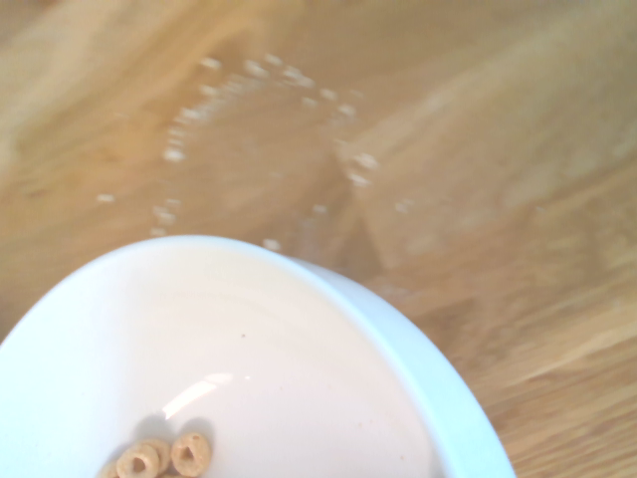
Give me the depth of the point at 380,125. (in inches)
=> Roughly 8.6 in from the viewpoint.
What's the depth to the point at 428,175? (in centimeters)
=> It's roughly 20.7 cm from the lens.
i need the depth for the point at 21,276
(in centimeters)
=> 27.8 cm.
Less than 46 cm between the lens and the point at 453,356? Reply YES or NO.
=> YES
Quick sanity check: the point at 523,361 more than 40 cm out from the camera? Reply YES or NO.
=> NO
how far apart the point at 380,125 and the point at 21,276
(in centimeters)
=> Just about 17.9 cm.
